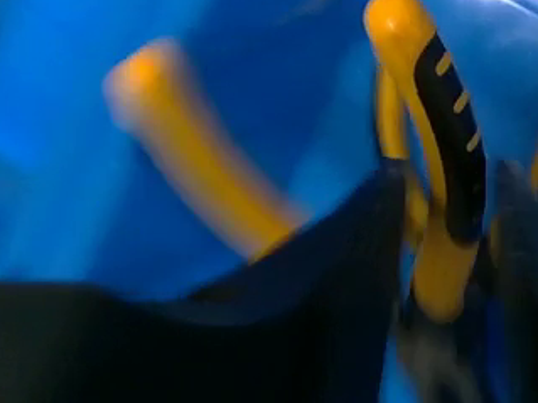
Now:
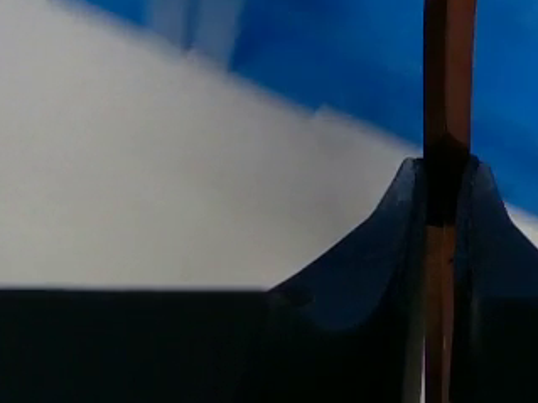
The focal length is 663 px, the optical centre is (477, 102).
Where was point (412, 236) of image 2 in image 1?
on the gripper
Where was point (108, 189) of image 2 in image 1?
out of view
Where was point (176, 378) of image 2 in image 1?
on the gripper
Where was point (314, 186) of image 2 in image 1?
out of view
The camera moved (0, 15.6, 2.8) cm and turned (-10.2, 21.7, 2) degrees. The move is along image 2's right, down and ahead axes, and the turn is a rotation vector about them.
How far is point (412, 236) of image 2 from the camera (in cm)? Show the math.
Match in image 1: it moves with the camera, so can't triangulate
Depth by eye ≈ 9.9 cm
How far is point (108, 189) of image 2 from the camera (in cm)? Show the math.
Match in image 1: out of view, so can't triangulate
Depth by eye ≈ 25.8 cm
